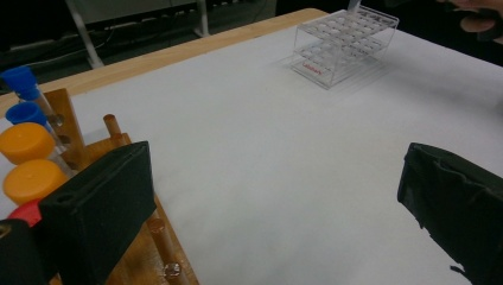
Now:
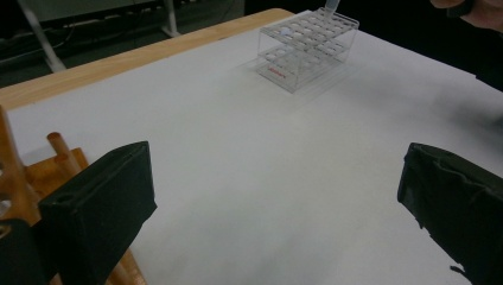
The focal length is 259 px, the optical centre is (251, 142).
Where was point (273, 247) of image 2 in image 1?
[308, 236]
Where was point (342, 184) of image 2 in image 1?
[379, 180]
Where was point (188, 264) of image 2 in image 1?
[225, 245]
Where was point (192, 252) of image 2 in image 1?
[229, 235]
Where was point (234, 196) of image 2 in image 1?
[269, 185]
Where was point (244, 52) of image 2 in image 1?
[279, 50]
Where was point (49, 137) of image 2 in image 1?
[105, 118]
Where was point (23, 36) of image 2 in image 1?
[69, 37]
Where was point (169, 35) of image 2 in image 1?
[200, 36]
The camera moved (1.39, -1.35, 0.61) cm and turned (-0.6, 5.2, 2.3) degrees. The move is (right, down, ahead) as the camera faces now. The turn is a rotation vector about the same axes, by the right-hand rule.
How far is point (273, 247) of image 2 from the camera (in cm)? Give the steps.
In image 1: (308, 236)
Lens distortion: small
Without the rotation = (308, 236) rotated by (0.6, -5.2, -2.3) degrees = (287, 230)
Disparity in y = 230 − 247 = -17 px
Pixels from centre = 230 − 142 = 88 px
Depth = (focal length × move down − pixels from centre × move ahead) ÷ disparity = (259 × (-1.35) − 88 × 0.61) ÷ (-17) = (-349.65 − 53.68) ÷ (-17) = -403.33 ÷ (-17) = 23.7 cm
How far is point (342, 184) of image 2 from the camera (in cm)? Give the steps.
In image 1: (379, 180)
Lens distortion: small
Without the rotation = (379, 180) rotated by (0.6, -5.2, -2.3) degrees = (352, 171)
Disparity in y = 171 − 184 = -13 px
Pixels from centre = 171 − 142 = 29 px
Depth = (focal length × move down − pixels from centre × move ahead) ÷ disparity = (259 × (-1.35) − 29 × 0.61) ÷ (-13) = (-349.65 − 17.69) ÷ (-13) = -367.34 ÷ (-13) = 28.3 cm
